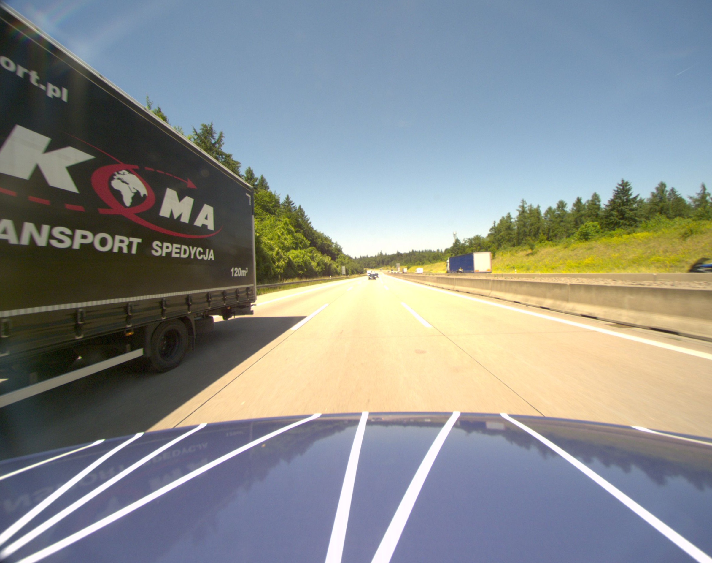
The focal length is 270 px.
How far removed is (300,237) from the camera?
53.9 m

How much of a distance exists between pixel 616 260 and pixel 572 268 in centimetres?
594

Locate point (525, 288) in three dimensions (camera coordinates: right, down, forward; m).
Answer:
(7.35, 0.29, 11.41)

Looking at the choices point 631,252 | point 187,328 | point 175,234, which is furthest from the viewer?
point 631,252

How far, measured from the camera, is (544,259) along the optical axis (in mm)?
49993

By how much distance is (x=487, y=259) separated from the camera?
36.4 metres

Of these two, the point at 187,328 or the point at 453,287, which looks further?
the point at 453,287

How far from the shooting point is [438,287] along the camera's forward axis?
85.6 feet

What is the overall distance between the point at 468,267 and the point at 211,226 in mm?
41756

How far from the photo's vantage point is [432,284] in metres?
28.5

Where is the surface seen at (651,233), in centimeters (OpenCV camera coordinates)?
(3784, -611, 3307)

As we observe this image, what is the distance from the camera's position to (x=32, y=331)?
2.68 m

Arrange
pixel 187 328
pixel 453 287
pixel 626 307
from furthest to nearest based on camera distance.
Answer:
pixel 453 287 → pixel 626 307 → pixel 187 328

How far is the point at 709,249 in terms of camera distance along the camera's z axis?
2459 centimetres

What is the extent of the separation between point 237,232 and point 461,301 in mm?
11512

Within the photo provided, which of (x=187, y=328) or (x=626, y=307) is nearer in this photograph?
(x=187, y=328)

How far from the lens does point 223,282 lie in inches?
238

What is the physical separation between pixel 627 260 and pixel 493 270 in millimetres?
15016

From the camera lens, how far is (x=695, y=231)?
27736mm

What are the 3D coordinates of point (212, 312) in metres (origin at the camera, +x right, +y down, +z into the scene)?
(-2.91, 0.62, 5.64)

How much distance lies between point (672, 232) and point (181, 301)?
158ft

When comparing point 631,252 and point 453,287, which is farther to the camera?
point 631,252

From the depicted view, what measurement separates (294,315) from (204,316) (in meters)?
5.90
